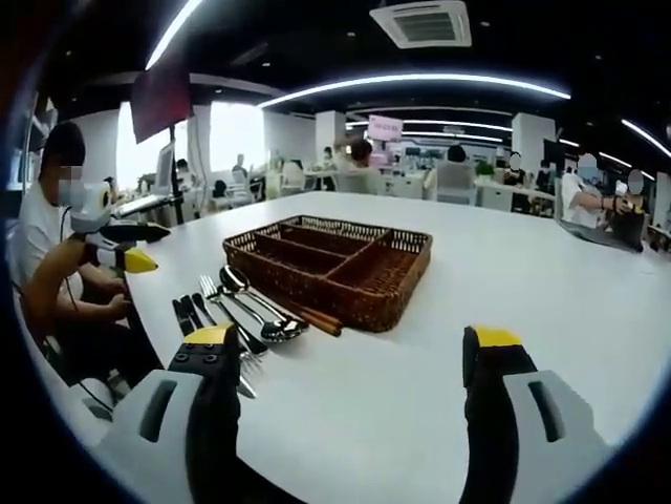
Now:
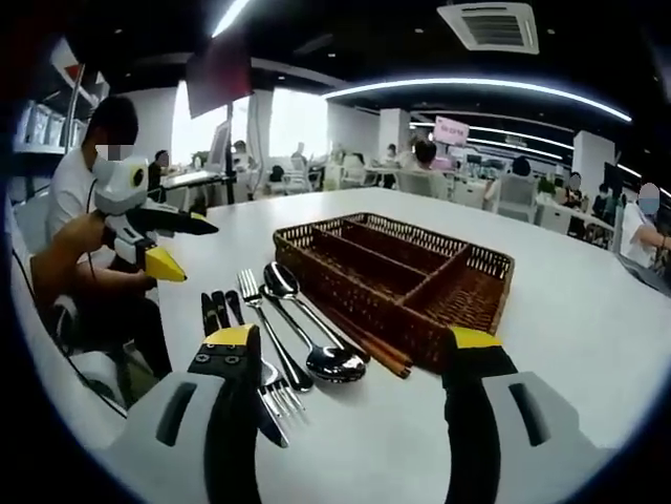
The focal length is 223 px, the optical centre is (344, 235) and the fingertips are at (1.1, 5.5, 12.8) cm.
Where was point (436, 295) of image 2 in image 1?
[363, 274]
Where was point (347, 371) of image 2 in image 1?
[287, 332]
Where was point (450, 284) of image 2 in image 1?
[376, 264]
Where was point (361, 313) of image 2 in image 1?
[298, 293]
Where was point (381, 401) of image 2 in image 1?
[319, 354]
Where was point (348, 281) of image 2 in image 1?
[284, 269]
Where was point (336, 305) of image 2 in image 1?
[279, 291]
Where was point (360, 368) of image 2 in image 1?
[297, 328]
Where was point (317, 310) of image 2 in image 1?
[265, 297]
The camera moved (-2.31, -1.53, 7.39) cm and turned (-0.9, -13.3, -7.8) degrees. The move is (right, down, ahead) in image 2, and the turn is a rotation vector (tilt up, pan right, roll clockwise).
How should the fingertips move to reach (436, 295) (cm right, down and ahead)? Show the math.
Same point in image 1: (363, 274)
Lens distortion: too large to triangulate
Depth ~ 28.6 cm
Right of the camera ~ 12.9 cm
Down from the camera ~ 8.5 cm
Offset = (right, down, depth) - fingertips = (12.9, 8.5, 28.6) - (1.1, 5.5, 12.8) = (11.8, 3.0, 15.8) cm
Between the fingers? no
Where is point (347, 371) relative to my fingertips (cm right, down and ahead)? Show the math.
Same point in image 1: (287, 332)
Lens distortion: too large to triangulate
Depth ~ 15.3 cm
Right of the camera ~ 0.2 cm
Down from the camera ~ 10.8 cm
Offset = (right, down, depth) - fingertips = (0.2, 10.8, 15.3) - (1.1, 5.5, 12.8) = (-0.9, 5.3, 2.5) cm
Between the fingers? no
